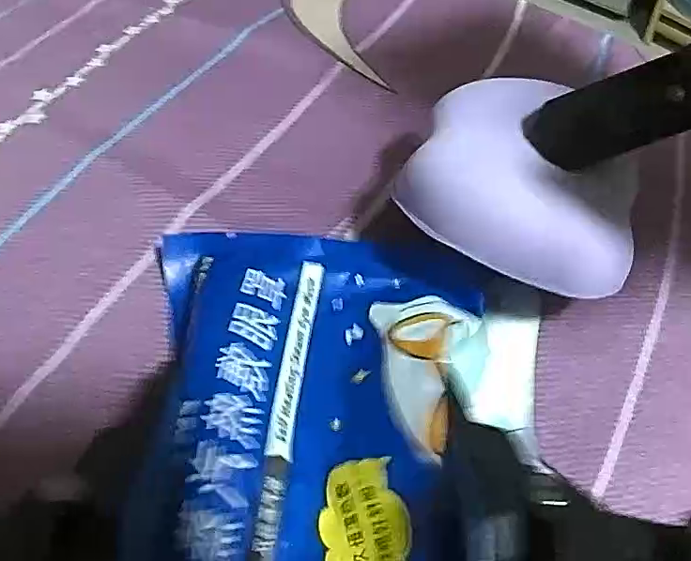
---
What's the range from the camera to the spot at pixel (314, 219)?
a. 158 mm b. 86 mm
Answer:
a
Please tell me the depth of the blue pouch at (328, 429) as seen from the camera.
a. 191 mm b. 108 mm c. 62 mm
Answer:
b
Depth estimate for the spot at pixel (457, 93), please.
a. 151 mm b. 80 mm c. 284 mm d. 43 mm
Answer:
a
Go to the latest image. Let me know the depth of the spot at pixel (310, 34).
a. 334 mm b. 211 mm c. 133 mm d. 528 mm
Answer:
b
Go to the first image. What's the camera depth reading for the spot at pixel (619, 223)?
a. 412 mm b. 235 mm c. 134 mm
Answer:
c
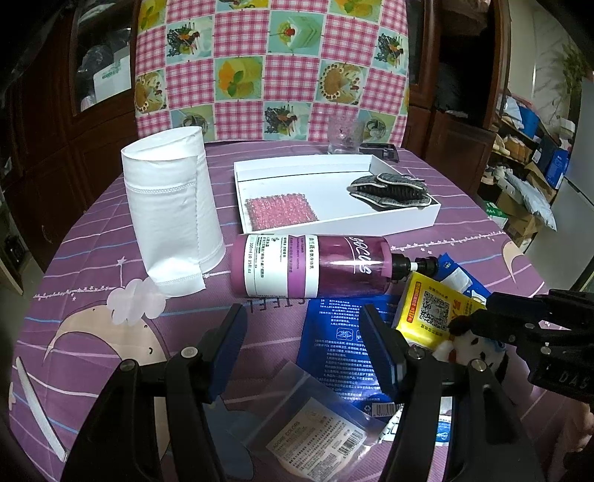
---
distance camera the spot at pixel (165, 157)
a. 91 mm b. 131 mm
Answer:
b
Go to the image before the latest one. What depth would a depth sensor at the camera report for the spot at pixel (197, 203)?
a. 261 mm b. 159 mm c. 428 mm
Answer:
b
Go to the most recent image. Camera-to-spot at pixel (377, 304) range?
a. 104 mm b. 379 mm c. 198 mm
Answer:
c
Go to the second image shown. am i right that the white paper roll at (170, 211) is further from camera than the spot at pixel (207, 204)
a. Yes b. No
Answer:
b
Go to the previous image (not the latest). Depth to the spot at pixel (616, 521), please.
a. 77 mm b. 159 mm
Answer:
a
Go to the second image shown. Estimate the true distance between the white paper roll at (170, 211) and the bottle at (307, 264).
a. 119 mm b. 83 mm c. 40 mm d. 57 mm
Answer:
a
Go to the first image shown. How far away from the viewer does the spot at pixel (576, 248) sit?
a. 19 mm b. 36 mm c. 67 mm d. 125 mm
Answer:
d
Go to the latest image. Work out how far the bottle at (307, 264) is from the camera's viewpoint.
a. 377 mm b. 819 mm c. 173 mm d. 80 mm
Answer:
c
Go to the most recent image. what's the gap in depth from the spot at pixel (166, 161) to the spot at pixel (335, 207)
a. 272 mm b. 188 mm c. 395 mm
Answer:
b
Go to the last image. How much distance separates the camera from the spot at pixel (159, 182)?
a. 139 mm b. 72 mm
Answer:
a
